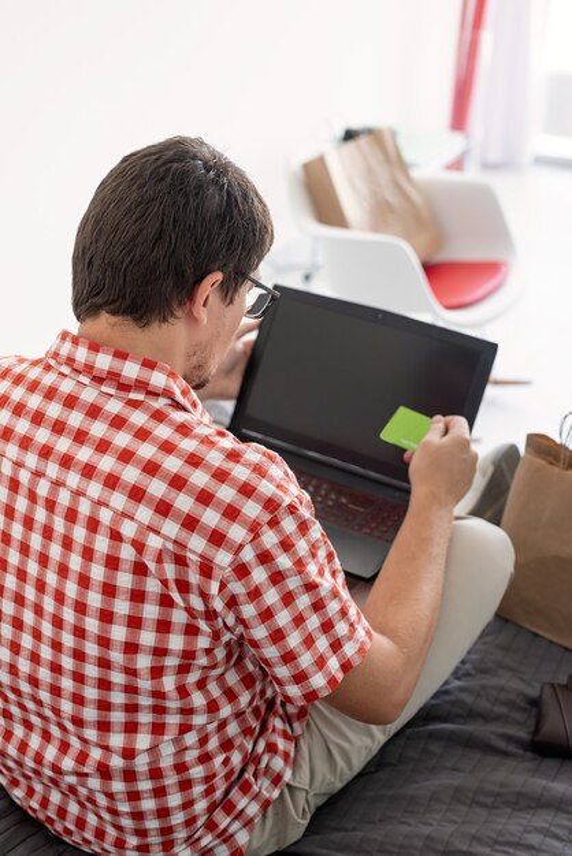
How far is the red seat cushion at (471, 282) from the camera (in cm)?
346.1
